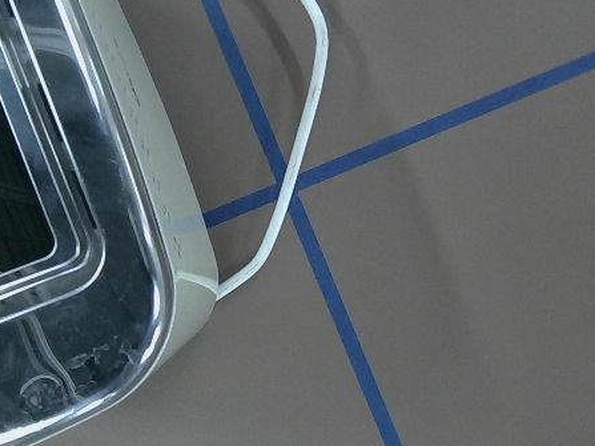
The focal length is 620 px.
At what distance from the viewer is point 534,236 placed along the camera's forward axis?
387 millimetres

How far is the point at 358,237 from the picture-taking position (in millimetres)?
386

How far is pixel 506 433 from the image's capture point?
38.1cm

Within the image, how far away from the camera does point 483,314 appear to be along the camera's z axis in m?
0.384

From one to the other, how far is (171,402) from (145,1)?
0.251 meters

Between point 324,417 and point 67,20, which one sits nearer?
point 67,20

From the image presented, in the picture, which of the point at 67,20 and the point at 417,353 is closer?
the point at 67,20

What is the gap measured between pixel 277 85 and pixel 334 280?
126 mm

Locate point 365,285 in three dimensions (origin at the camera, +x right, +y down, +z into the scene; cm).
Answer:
(4.2, 3.9, 38.4)

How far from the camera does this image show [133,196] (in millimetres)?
207

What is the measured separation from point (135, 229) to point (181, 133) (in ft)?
0.630

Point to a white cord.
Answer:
(304, 129)

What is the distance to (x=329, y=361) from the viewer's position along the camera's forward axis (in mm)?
382

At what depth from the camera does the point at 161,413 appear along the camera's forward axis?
37.9 cm

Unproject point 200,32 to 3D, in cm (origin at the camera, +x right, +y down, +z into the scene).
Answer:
(-6.1, -11.8, 39.1)

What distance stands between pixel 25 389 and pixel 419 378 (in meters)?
0.250

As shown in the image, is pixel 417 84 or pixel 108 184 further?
pixel 417 84

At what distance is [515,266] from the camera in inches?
15.20
